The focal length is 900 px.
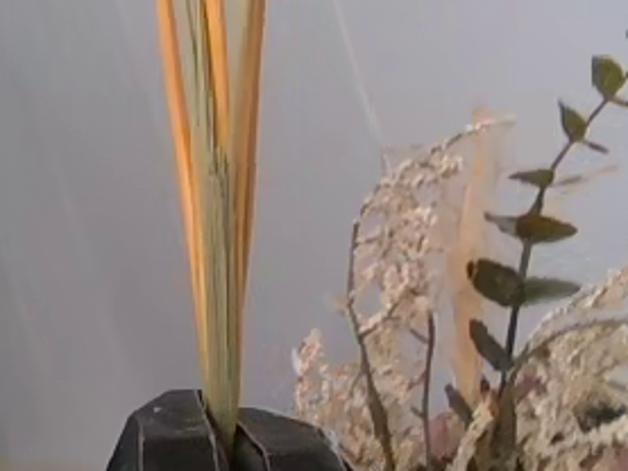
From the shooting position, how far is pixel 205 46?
0.087m

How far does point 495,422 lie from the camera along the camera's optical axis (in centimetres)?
23.1

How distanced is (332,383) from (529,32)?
503 millimetres

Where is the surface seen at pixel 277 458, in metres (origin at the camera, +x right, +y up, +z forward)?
(-0.003, -0.020, 0.078)

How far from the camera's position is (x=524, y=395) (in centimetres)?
22.6

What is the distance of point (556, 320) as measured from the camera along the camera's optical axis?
0.227 metres

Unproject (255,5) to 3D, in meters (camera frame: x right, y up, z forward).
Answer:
(-0.006, 0.022, 0.088)

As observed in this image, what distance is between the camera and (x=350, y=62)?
891mm

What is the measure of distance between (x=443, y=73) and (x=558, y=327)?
22.99 inches

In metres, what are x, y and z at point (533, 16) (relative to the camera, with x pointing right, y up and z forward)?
(0.154, 0.155, 0.709)

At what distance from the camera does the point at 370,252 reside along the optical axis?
0.876ft

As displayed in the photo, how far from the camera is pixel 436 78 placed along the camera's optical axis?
79.1 cm

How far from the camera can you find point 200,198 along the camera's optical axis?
8.2 centimetres

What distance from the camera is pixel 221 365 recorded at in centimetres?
8.2
